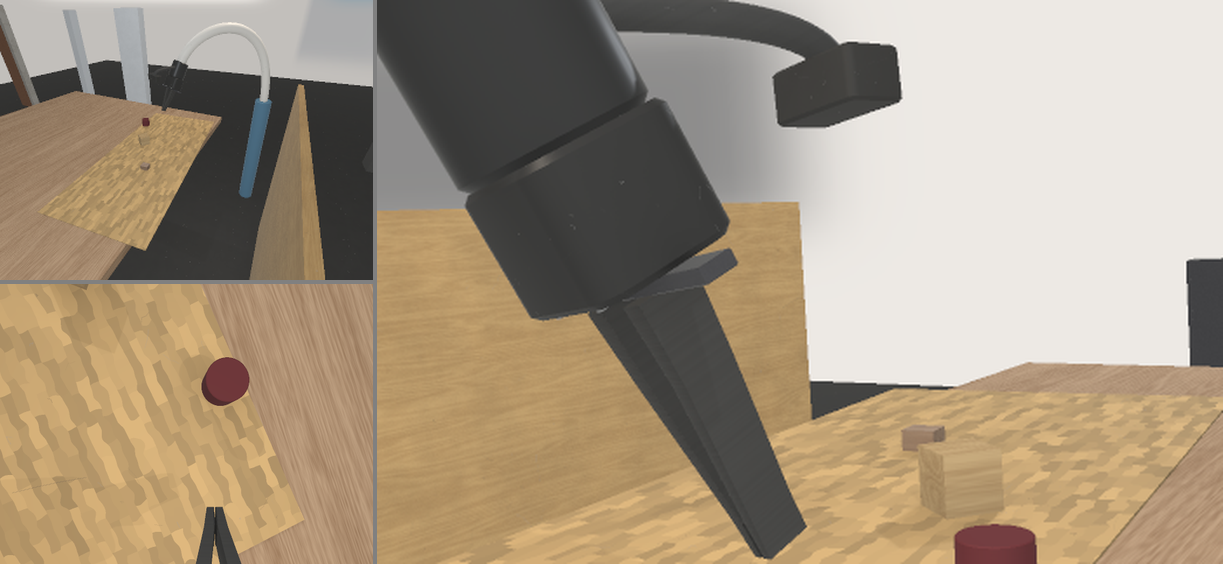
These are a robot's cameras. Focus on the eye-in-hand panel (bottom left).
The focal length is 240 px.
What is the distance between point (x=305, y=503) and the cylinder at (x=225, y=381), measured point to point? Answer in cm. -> About 13.6 cm
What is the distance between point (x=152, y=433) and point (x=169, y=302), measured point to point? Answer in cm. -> About 11.3 cm
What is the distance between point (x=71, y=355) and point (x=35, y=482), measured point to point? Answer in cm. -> About 10.8 cm
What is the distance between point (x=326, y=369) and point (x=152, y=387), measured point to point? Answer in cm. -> About 16.0 cm
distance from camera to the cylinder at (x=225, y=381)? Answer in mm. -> About 176 mm
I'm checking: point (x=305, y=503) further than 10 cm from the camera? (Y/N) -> Y
